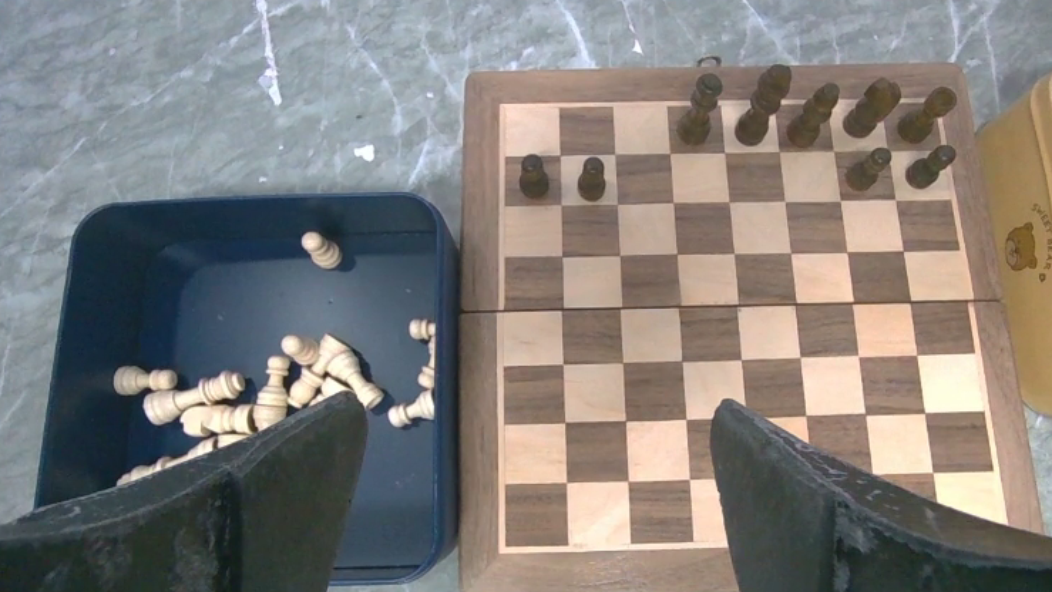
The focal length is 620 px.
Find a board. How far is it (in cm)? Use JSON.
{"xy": [760, 288], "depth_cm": 32.5}
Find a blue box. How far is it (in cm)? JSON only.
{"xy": [195, 281], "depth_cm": 35.3}
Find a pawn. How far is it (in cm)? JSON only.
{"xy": [924, 171], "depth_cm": 32.8}
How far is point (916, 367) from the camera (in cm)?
31.6
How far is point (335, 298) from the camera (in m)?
0.35
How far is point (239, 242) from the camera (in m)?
0.35
